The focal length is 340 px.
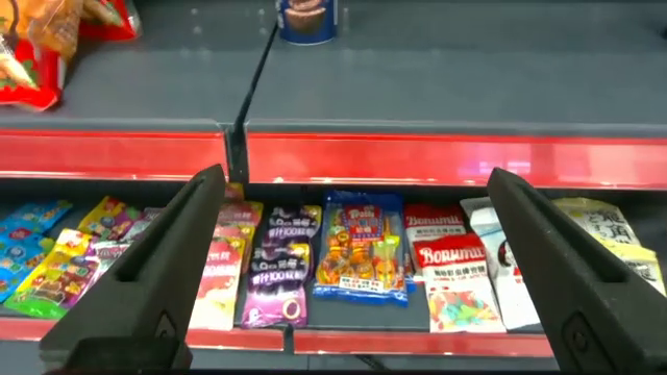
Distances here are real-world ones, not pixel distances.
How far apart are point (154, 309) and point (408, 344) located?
0.563 meters

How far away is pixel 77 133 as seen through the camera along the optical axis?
0.917ft

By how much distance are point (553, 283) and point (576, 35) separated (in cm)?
42.0

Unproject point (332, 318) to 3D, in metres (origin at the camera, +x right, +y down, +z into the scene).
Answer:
(-0.003, 0.206, 0.576)

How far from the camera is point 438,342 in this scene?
0.569 metres

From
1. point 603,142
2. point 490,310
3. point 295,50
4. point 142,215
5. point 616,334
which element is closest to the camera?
point 616,334

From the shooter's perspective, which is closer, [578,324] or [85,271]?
[578,324]

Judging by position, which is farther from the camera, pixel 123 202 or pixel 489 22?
pixel 123 202

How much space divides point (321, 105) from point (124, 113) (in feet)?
0.544

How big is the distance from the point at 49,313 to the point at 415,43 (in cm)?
72.8

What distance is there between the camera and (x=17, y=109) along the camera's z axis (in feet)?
0.959

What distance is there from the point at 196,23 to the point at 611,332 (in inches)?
19.20

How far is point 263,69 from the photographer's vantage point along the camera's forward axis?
1.103 feet

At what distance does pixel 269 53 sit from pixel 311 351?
46.6 centimetres

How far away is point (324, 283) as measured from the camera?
590 millimetres

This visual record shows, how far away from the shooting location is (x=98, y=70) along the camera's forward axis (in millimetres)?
346

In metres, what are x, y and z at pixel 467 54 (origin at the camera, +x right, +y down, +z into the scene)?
(0.138, -0.147, 0.356)

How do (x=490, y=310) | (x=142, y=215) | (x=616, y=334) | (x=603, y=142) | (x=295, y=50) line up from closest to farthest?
(x=616, y=334) < (x=603, y=142) < (x=295, y=50) < (x=490, y=310) < (x=142, y=215)

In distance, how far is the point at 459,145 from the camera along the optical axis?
0.262 meters

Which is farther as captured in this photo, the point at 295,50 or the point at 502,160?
the point at 295,50

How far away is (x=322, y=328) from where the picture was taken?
22.39 inches

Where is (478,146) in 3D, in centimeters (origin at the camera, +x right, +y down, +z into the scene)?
(11.1, -3.8, 26.3)

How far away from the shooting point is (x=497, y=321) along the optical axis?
22.46 inches
